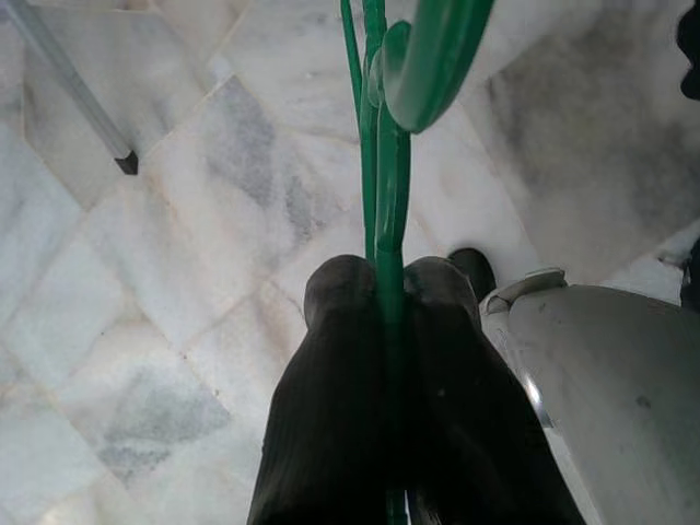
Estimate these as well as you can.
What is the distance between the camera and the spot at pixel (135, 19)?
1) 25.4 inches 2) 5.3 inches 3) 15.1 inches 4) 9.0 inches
1
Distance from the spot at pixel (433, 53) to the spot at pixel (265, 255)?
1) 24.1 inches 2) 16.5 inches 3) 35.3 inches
1
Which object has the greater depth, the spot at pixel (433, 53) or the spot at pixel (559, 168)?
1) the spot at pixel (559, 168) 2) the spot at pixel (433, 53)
1
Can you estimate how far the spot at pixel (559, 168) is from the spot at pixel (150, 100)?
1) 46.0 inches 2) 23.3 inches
2
